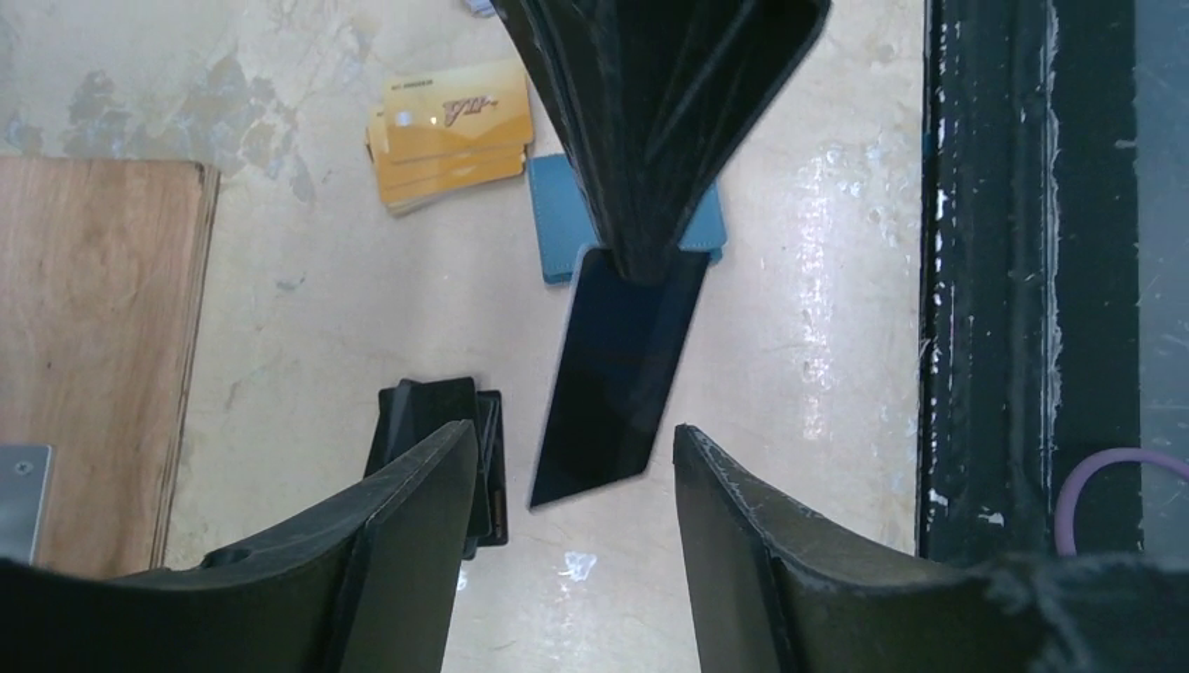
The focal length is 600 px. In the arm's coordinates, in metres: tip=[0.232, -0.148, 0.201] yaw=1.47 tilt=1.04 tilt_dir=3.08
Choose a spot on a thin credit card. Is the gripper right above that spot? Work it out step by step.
Thin credit card: at (630, 318)
Spot straight below the gripper: (583, 444)
Offset right in the image ≈ 0.014 m
Offset up in the image ≈ 0.036 m
Image right, in the arm's axes = (cos(yaw), sin(yaw)) = (cos(1.47), sin(1.47)) = (0.101, 0.995)
Image up, in the arm's axes = (-sin(yaw), cos(yaw)) = (-0.995, 0.101)
Move = offset right × image right + offset up × image up = 0.014 × (0.101, 0.995) + 0.036 × (-0.995, 0.101) = (-0.034, 0.018) m
Goal = tip + move = (0.232, -0.148) + (-0.034, 0.018) = (0.198, -0.130) m
Length of the move = √((-0.034)² + 0.018²) = 0.038 m
Lined up (within 0.02 m)? 0.038 ≥ 0.02, so no
